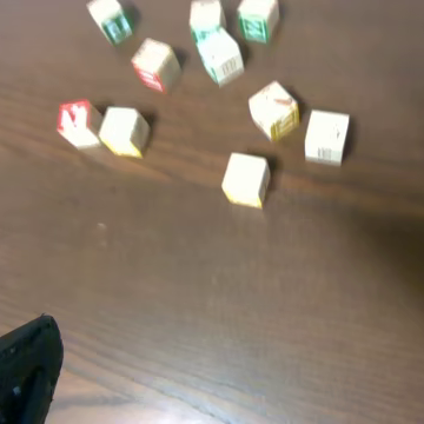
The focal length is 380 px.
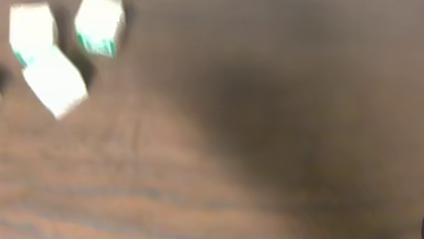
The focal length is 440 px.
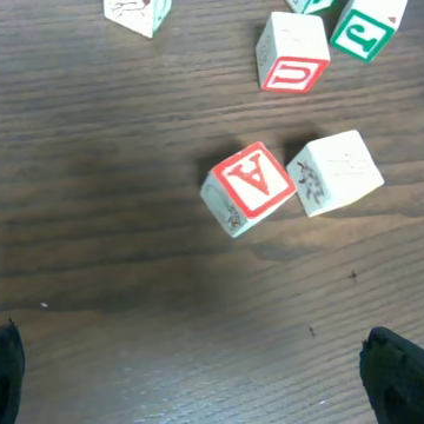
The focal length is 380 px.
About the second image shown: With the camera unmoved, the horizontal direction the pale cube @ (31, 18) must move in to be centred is right.
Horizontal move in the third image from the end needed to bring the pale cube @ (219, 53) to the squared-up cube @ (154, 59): left.
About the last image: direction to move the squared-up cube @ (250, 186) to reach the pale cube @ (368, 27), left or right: right
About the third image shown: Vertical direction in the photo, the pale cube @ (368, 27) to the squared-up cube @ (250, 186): down.
